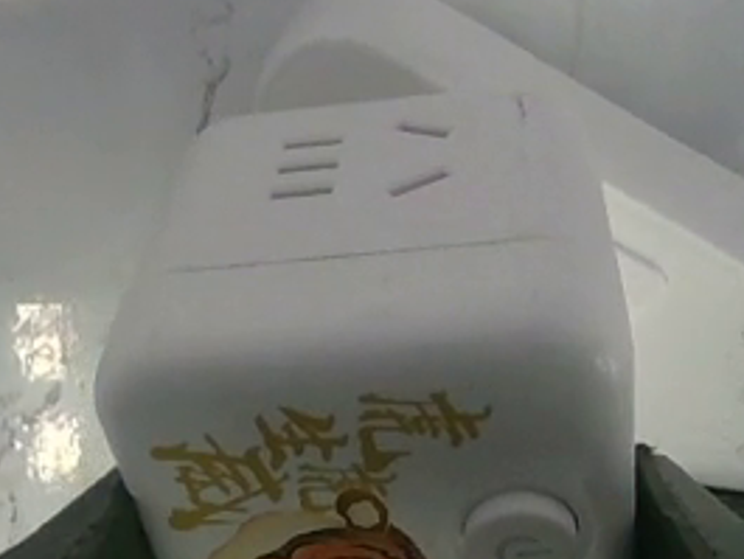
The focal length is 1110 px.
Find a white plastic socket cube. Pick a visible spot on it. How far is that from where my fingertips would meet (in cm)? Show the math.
Where the fingertips would meet: at (402, 484), depth ≈ 14.9 cm
White plastic socket cube: at (372, 363), depth ≈ 10.9 cm
Ahead = object depth - fingertip depth = 10.9 - 14.9 = -4.0 cm
Right of the fingertips ≈ -0.3 cm
Down from the fingertips ≈ -1.7 cm
Distance = sqrt(ahead^2 + right^2 + down^2) = sqrt((-4.0)^2 + (-0.3)^2 + (-1.7)^2) = 4.4 cm
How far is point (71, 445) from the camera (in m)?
0.197
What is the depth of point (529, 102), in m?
0.145
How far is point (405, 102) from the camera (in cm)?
14.7
